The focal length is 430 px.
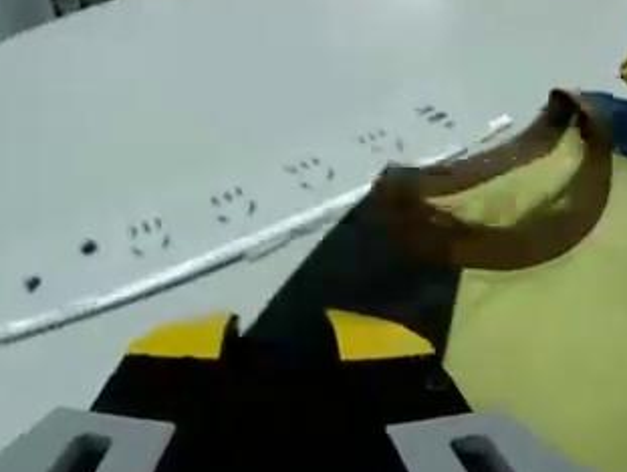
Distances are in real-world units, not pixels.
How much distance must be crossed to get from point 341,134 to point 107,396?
7.45 inches

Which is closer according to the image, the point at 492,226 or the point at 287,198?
the point at 492,226

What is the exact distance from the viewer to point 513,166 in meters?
0.189

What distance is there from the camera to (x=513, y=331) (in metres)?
0.136

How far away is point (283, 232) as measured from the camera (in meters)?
0.186

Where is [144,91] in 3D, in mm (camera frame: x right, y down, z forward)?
(-130, -107, 297)

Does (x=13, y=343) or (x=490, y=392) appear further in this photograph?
(x=13, y=343)

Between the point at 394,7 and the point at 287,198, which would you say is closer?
the point at 287,198

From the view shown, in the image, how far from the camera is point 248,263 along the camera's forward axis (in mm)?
176

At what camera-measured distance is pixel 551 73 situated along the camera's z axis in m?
0.259

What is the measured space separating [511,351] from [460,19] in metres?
0.323

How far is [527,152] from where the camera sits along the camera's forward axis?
0.639 ft

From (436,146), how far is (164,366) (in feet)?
0.579

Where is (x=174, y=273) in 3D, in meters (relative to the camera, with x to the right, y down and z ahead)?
(-0.057, 0.017, 0.173)

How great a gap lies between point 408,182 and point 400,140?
45mm

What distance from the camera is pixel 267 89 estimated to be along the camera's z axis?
0.278m

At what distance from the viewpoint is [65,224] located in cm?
19.9
